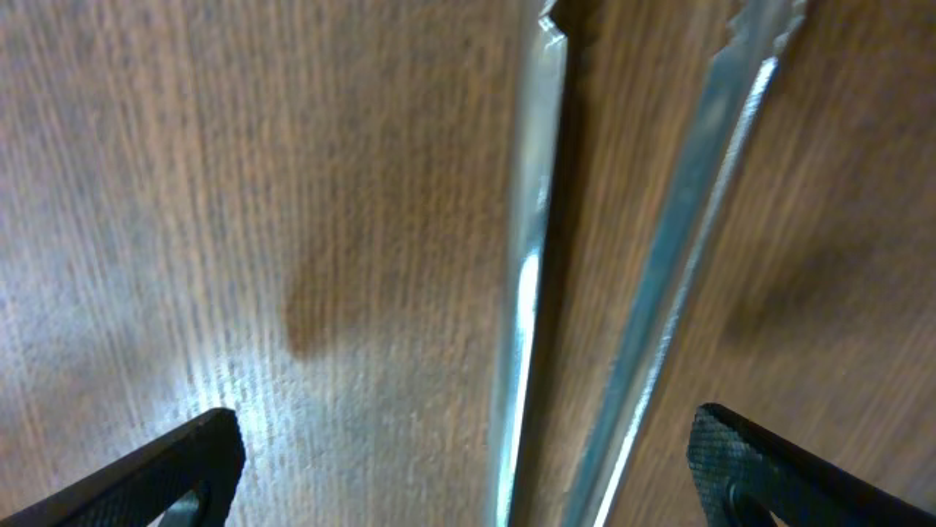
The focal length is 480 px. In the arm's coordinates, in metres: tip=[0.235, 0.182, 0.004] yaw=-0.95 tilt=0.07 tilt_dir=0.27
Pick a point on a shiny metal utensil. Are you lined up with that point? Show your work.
Shiny metal utensil: at (765, 24)
Going straight down, the gripper lands at: (463, 380)
Gap right in the image ≈ 0.052 m
Gap up in the image ≈ 0.076 m
Image right, in the arm's axes = (cos(yaw), sin(yaw)) = (cos(-0.95), sin(-0.95)) = (0.582, -0.813)
Image up, in the arm's axes = (-sin(yaw), cos(yaw)) = (0.813, 0.582)
Move = gap right * image right + gap up * image up = 0.052 * (0.582, -0.813) + 0.076 * (0.813, 0.582) = (0.092, 0.002) m
Goal = tip + move = (0.235, 0.182) + (0.092, 0.002) = (0.327, 0.184) m
Length of the move = sqrt(0.092^2 + 0.002^2) = 0.092 m
Lined up (within 0.02 m)? 0.092 >= 0.02, so no
